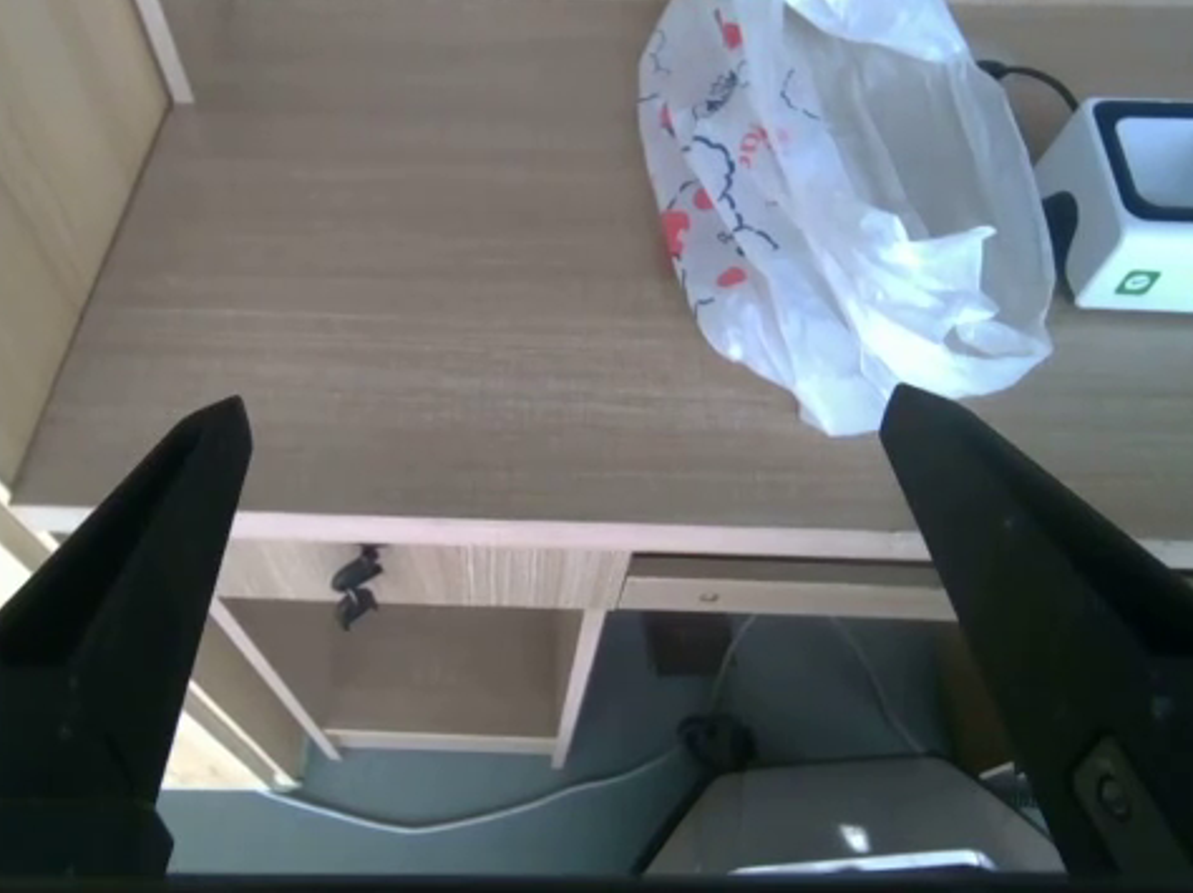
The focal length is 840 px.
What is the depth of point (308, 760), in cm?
100.4
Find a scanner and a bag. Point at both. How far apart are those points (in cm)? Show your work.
Scanner: pixel (1169, 202), depth ~ 44.1 cm
Bag: pixel (839, 202), depth ~ 35.1 cm
Offset across the image ~ 21.5 cm
Depth offset = 44.1 - 35.1 = 9.0 cm
Straight-line distance = sqrt(offset across the image**2 + depth offset**2) = sqrt(21.5**2 + 9.0**2) = 23.3 cm
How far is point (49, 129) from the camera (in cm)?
42.4
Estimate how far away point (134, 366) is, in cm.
44.2
